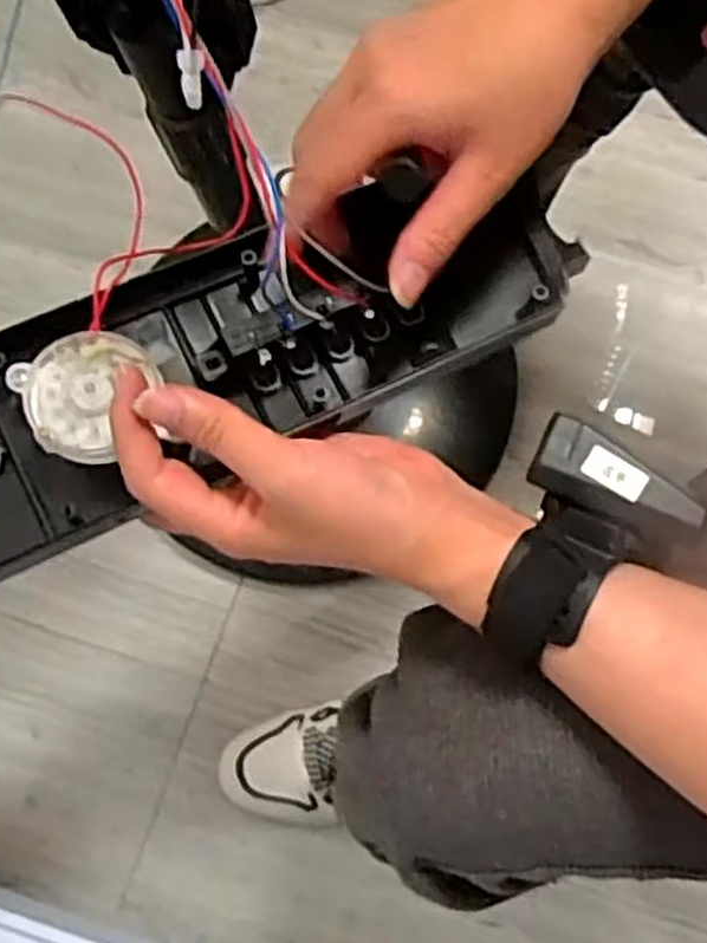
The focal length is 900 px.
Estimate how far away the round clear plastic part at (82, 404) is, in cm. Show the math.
Edges: (33, 438), (159, 369)
True size ≈ 5.6 cm
Size in the image = sqrt((159 - 33)^2 + (438 - 369)^2) = 144 px
Depth = focal length * true size / size in the image = 900 * 5.6 / 144 = 35.0 cm
